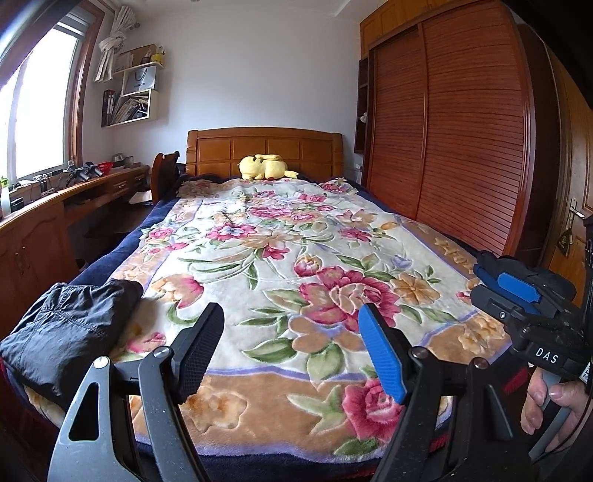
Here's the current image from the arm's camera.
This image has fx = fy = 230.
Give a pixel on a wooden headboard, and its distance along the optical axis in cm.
(263, 148), 180.4 centimetres
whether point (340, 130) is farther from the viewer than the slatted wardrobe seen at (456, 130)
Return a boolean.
true
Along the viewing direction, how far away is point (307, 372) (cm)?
~32.8 centimetres
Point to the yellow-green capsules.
not in the image
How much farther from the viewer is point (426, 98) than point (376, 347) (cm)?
~82.4 centimetres
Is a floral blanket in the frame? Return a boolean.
true
